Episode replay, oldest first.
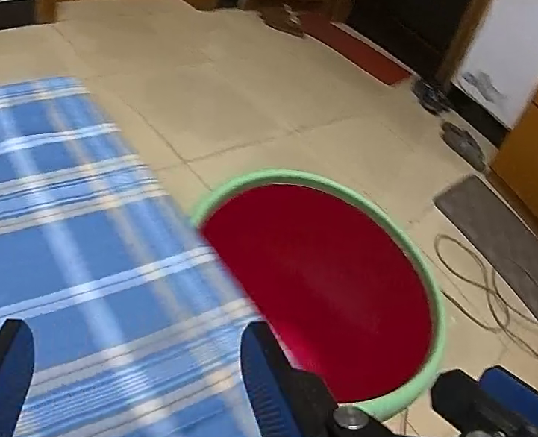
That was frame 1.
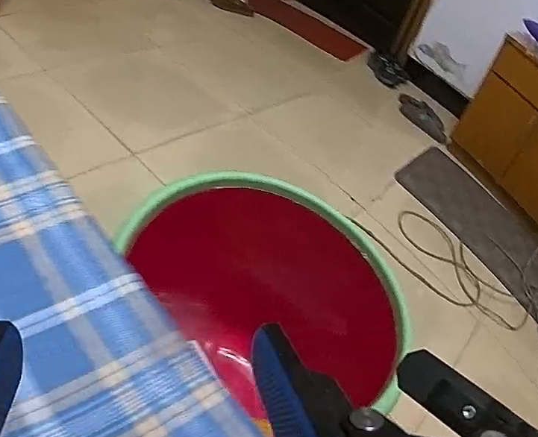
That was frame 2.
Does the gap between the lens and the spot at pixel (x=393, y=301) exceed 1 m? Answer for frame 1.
no

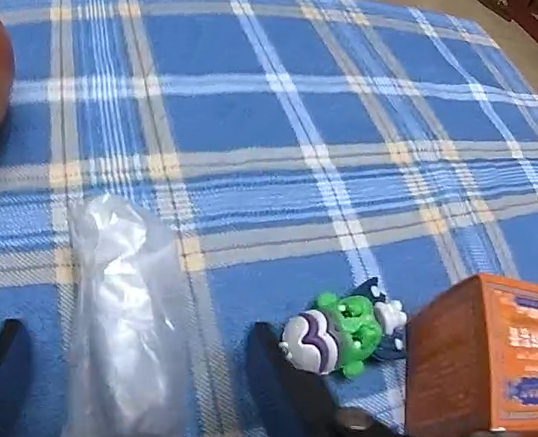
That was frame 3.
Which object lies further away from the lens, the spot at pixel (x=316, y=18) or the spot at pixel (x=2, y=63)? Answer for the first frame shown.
the spot at pixel (x=316, y=18)

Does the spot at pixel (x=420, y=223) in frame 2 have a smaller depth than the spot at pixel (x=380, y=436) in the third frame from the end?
no

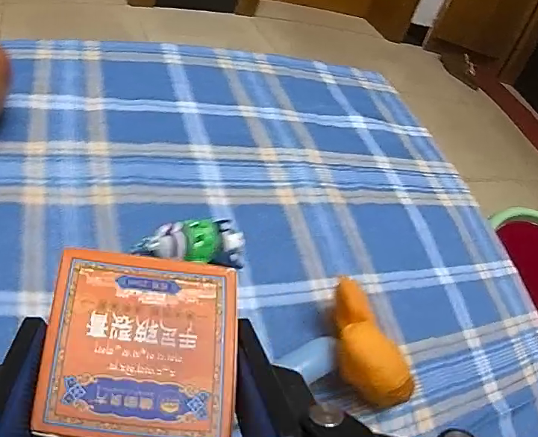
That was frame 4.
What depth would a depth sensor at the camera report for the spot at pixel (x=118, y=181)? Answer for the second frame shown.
1.11 m

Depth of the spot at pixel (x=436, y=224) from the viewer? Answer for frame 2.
1.51 m

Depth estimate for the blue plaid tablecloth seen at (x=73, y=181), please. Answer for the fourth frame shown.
0.24 m

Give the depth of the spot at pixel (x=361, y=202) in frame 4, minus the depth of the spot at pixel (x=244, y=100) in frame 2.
-1.29 m

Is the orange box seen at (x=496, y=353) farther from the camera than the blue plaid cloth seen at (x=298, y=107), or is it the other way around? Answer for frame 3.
the blue plaid cloth

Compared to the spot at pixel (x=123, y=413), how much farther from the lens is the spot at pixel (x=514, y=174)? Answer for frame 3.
0.15 m

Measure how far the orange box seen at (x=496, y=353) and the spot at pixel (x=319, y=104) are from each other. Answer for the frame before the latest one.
0.14 m

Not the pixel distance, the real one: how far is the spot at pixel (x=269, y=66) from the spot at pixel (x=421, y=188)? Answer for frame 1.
0.83 m

